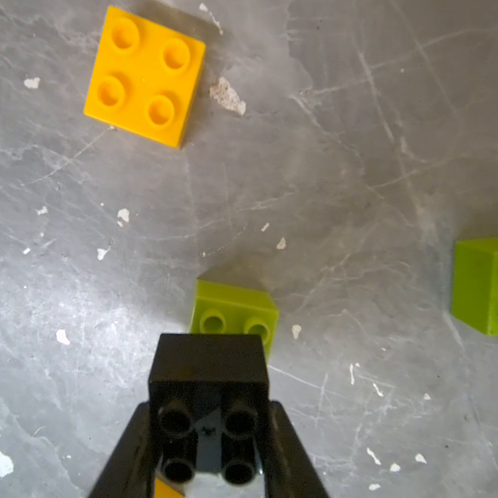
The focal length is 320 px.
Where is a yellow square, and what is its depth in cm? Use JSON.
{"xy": [150, 60], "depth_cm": 10.2}
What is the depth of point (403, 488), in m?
0.16
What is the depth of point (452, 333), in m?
0.14
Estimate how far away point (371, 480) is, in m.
0.16
